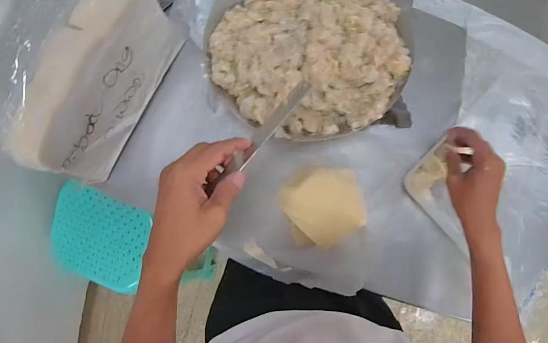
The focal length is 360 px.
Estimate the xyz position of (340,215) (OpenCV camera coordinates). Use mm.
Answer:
(90, 60, 476)

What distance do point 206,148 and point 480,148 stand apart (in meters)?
0.31

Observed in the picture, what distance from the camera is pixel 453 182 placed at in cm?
39.6

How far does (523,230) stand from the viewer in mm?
495

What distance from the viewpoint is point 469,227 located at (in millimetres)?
371

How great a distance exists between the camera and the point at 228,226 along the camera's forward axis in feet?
1.74

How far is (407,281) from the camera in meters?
0.54

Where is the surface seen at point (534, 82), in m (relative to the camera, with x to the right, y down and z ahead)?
(0.478, -0.181, 0.525)

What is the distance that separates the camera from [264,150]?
53.4cm

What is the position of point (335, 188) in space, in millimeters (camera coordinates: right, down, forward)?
(83, 23, 477)

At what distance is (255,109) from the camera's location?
471 mm

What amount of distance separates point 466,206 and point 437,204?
114mm

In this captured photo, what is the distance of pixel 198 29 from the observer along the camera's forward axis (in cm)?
52.0

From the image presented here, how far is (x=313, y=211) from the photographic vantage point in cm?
47.0
